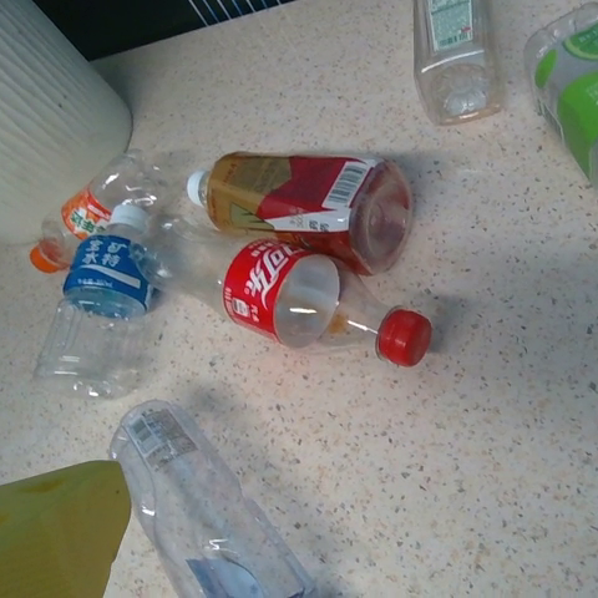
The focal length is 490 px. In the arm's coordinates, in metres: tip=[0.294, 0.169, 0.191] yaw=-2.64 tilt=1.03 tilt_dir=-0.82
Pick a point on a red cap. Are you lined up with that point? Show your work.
Red cap: pixel (404, 335)
Spot straight below the gripper: (507, 541)
Offset right in the picture ~ -0.032 m
Offset up in the picture ~ 0.097 m
Picture right, in the arm's axes = (cos(yaw), sin(yaw)) = (cos(-2.64), sin(-2.64)) = (-0.877, -0.481)
Picture up, in the arm's axes = (-sin(yaw), cos(yaw)) = (0.481, -0.877)
Move = offset right * picture right + offset up * picture up = -0.032 * (-0.877, -0.481) + 0.097 * (0.481, -0.877) = (0.075, -0.070) m
Target = tip + move = (0.294, 0.169) + (0.075, -0.070) = (0.369, 0.099) m
Distance to move = sqrt(0.075**2 + (-0.070)**2) = 0.103 m
Lined up (within 0.02 m)? 0.103 >= 0.02, so no
